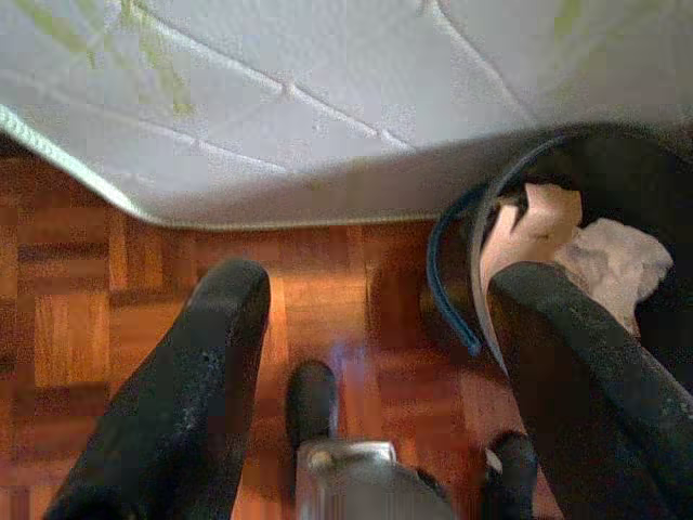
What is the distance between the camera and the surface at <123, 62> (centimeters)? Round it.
The distance between the lens and the surface at <123, 62> is 23 centimeters.
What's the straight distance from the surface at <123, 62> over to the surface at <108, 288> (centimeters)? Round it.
The actual distance between the surface at <123, 62> and the surface at <108, 288> is close to 49 centimeters.
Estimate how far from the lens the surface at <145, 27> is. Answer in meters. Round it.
From the viewpoint of this photo, the surface at <145, 27> is 0.20 meters away.
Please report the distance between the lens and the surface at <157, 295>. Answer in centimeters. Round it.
The distance from the camera to the surface at <157, 295> is 63 centimeters.
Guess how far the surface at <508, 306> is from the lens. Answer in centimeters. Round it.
Looking through the camera, the surface at <508, 306> is about 9 centimeters away.
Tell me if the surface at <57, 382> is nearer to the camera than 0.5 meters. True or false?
false
